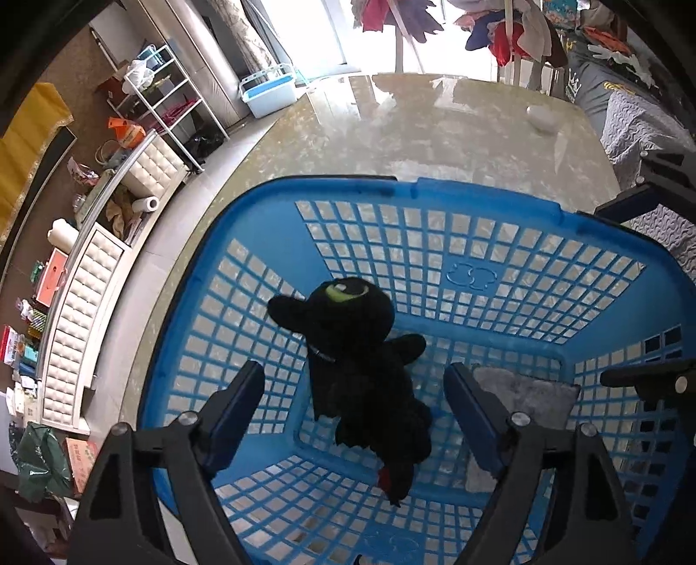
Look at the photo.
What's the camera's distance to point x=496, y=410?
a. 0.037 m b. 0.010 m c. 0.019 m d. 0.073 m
d. 0.073 m
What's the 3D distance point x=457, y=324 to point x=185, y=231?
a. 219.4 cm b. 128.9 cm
b. 128.9 cm
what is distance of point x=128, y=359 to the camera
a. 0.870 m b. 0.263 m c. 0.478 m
a. 0.870 m
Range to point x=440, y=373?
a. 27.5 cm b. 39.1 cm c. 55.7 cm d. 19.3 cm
d. 19.3 cm
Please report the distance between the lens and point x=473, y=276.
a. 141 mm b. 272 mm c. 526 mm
a. 141 mm
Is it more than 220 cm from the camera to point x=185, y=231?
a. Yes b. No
b. No
